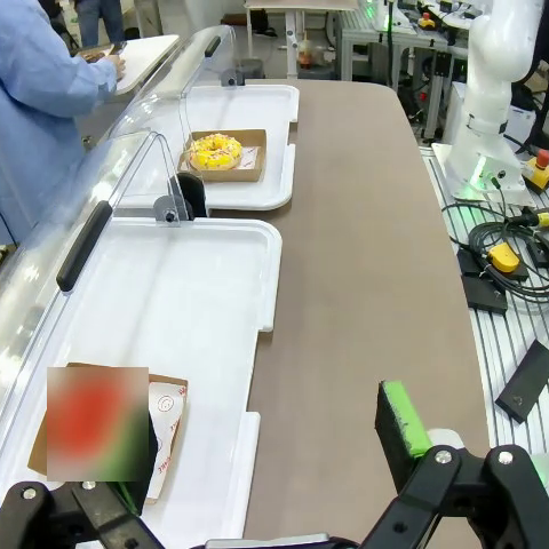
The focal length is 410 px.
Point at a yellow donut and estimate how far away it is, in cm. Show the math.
Position in the image: (219, 151)
Endpoints: (190, 152), (240, 152)
Apparent size = 240 - 190 = 50 px
Real size ≈ 9.0 cm
Distance = focal length · real size / apparent size = 410 · 9.0 / 50 = 73.8 cm
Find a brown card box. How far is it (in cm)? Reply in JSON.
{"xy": [252, 137], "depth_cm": 78.1}
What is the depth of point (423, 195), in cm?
67.4
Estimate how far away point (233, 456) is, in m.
0.37
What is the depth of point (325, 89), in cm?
100.0
